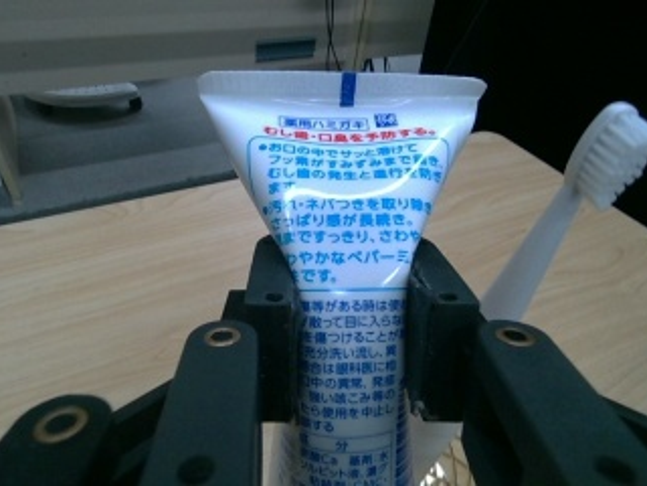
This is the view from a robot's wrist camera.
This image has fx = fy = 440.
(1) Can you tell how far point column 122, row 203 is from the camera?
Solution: Estimated at 413 mm.
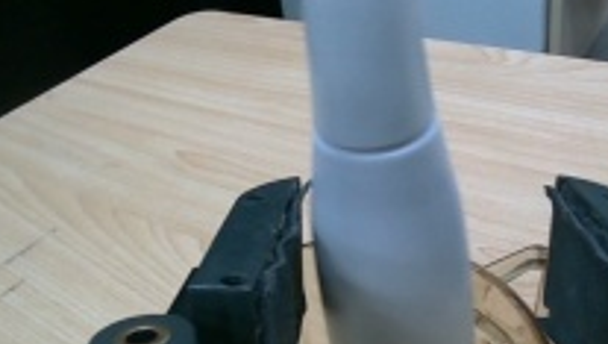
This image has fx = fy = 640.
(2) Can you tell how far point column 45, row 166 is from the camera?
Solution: Estimated at 402 mm.
